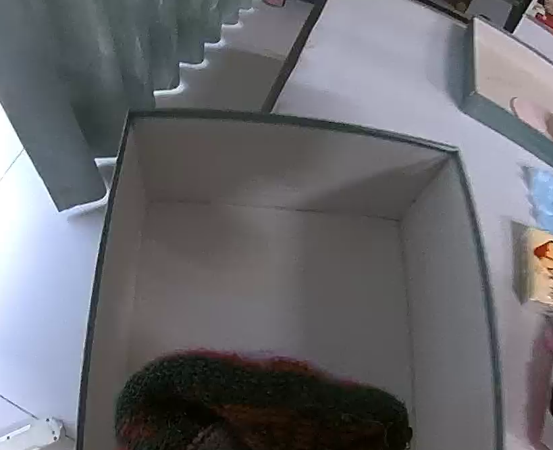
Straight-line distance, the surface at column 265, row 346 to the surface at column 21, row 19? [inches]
Roughly 22.9 in

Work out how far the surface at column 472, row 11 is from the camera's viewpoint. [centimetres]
Roughly 147.0 cm

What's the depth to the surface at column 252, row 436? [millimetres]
Roughly 68 mm

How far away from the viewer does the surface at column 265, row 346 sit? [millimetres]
Roughly 263 mm

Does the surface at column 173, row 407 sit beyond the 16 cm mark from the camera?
No

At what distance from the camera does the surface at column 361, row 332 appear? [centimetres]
Roughly 28.0 cm

